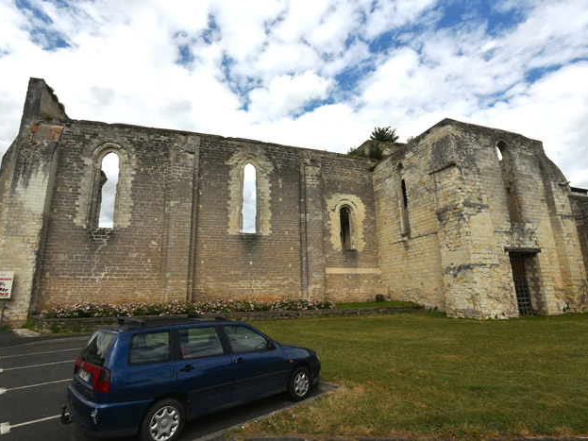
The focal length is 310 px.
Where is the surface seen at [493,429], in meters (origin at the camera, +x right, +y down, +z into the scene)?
(2.17, 2.28, 3.50)

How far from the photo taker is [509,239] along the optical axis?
45.4 ft

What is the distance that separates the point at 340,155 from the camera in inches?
744

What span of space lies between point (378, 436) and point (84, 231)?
14.5 metres

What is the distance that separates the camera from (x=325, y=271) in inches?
659

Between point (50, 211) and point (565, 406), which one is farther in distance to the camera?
point (50, 211)

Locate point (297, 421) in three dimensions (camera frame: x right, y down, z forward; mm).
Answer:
(39, 2404, 3726)

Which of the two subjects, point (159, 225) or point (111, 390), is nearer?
point (111, 390)

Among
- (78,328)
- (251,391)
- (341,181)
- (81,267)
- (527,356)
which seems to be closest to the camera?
(251,391)

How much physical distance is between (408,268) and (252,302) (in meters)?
8.02

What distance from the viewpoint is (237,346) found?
4089 millimetres

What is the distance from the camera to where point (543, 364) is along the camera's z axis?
6120 millimetres

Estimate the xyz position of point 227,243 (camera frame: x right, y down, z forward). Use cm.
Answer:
(-329, 112, 1526)

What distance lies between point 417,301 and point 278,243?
7.38 meters

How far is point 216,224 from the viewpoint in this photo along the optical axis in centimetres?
1526

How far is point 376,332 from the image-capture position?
9859 millimetres

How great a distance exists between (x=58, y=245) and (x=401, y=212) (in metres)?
16.4

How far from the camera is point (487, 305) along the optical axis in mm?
12415

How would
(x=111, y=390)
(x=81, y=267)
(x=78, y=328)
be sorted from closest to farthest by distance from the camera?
(x=111, y=390)
(x=78, y=328)
(x=81, y=267)

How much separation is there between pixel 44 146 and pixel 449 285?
1850 centimetres

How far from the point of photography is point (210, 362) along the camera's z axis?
12.1ft

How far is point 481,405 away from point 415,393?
31.6 inches

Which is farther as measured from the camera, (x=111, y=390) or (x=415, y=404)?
(x=415, y=404)
